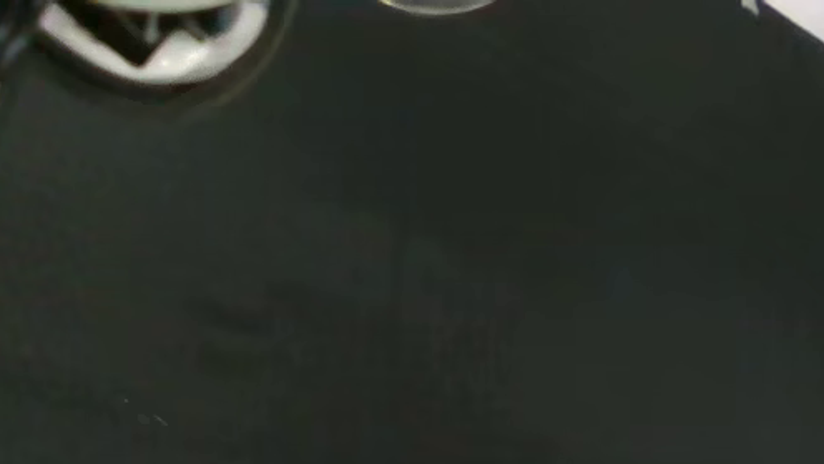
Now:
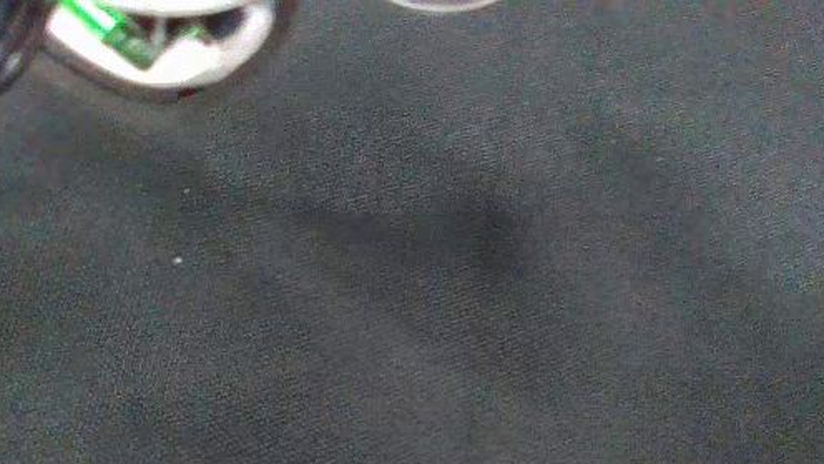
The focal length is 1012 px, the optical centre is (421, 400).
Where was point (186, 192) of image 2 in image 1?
[300, 319]
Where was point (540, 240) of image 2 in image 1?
[420, 349]
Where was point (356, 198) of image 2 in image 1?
[356, 327]
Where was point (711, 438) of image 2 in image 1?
[479, 425]
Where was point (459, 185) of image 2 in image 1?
[391, 326]
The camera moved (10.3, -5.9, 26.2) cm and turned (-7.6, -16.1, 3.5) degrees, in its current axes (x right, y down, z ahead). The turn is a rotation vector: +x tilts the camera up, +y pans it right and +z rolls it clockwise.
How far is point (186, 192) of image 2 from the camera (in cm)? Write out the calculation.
Same point in image 1: (300, 319)
Lens distortion: small
Without the rotation = (300, 319) rotated by (7.6, 16.1, -3.5) degrees = (578, 179)
Disparity in x = 578 - 186 = 392 px
Pixels from centre = 578 - 421 = 157 px
Depth = (focal length × move right - pixels from centre × move ahead) / disparity = (1012 × 10.3 - 157 × 26.2) / 392 = (10423.6 - 4113.4) / 392 = 6310.2 / 392 = 16.1 cm
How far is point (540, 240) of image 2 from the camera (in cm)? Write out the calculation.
Same point in image 1: (420, 349)
Lens distortion: small
Without the rotation = (420, 349) rotated by (7.6, 16.1, -3.5) degrees = (707, 198)
Disparity in x = 707 - 540 = 167 px
Pixels from centre = 707 - 421 = 286 px
Depth = (focal length × move right - pixels from centre × move ahead) / disparity = (1012 × 10.3 - 286 × 26.2) / 167 = (10423.6 - 7493.2) / 167 = 2930.4 / 167 = 17.5 cm
